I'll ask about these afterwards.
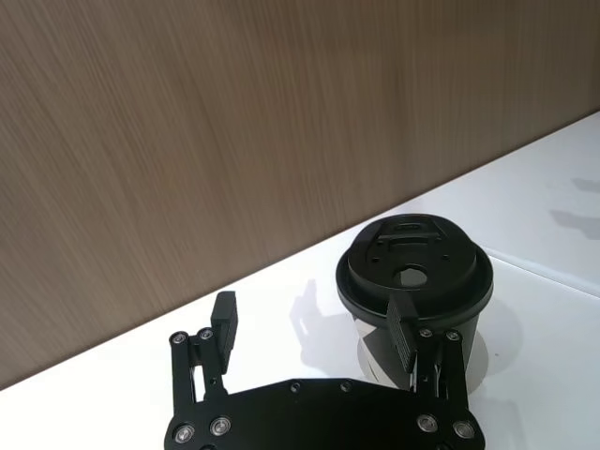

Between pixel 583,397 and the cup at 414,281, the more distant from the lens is pixel 583,397.
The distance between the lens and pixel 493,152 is 48.6 cm.
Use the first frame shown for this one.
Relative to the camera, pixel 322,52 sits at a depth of 32.9 cm.
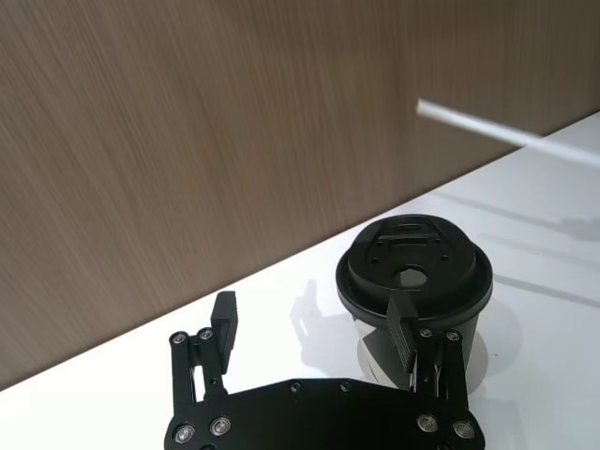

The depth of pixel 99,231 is 31.6 cm.
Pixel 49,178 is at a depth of 28.3 cm.
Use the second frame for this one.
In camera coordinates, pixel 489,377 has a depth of 26.2 cm.
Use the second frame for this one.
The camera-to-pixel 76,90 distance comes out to 26.5 cm.
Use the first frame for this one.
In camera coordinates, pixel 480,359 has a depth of 27.4 cm.
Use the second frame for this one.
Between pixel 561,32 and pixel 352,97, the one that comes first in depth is pixel 352,97.
